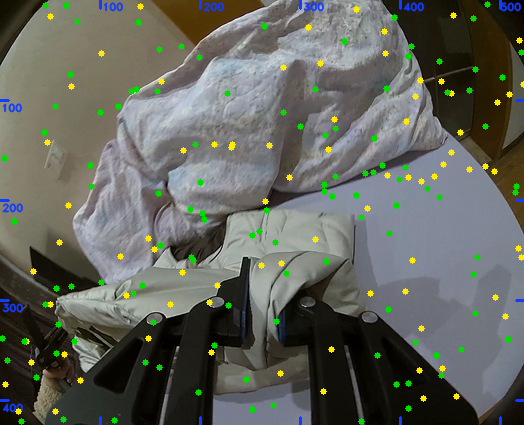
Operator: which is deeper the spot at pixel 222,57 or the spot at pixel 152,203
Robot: The spot at pixel 152,203.
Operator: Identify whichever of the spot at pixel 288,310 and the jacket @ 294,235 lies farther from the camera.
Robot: The jacket @ 294,235 is the more distant one.
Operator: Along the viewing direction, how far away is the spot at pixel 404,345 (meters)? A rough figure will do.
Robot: I'd estimate 0.05 m.
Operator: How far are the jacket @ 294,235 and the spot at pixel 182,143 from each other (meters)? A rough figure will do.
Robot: Best guess: 0.28 m.
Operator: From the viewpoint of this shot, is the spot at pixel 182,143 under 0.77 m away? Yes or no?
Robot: Yes.
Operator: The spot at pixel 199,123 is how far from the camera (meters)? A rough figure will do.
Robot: The camera is 0.32 m from the spot at pixel 199,123.
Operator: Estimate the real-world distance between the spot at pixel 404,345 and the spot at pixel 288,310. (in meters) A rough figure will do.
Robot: ~0.05 m
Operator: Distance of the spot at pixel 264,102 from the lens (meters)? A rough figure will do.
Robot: Around 0.28 m.
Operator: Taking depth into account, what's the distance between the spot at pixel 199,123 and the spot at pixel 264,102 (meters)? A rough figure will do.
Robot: Straight line: 0.12 m.
